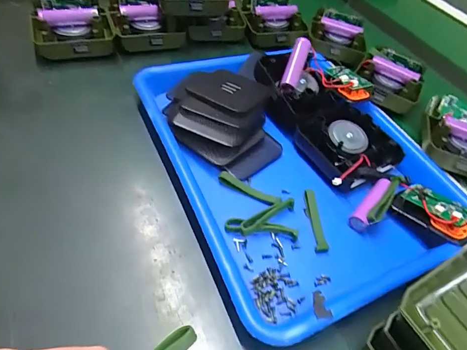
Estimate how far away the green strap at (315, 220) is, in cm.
32.8
